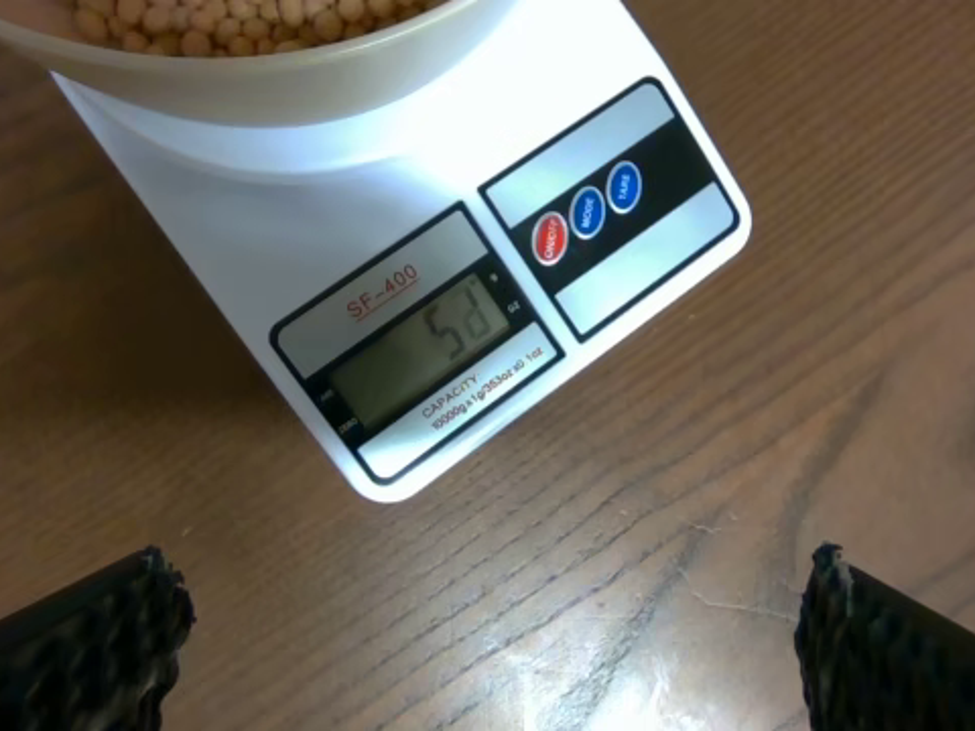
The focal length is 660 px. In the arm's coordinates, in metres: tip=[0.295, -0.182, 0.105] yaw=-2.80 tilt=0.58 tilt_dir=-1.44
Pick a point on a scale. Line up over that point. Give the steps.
Scale: at (435, 193)
Going straight down, the gripper lands at: (444, 514)
Error right in the image ≈ -0.007 m
Error up in the image ≈ 0.095 m
Image right, in the arm's axes = (cos(yaw), sin(yaw)) = (cos(-2.80), sin(-2.80)) = (-0.942, -0.335)
Image up, in the arm's axes = (-sin(yaw), cos(yaw)) = (0.335, -0.942)
Move = error right * image right + error up * image up = -0.007 * (-0.942, -0.335) + 0.095 * (0.335, -0.942) = (0.038, -0.087) m
Target = tip + move = (0.295, -0.182) + (0.038, -0.087) = (0.333, -0.269) m
Length of the move = sqrt(0.038^2 + (-0.087)^2) = 0.095 m
Lined up before the move (within 0.02 m)? 0.095 >= 0.02, so no
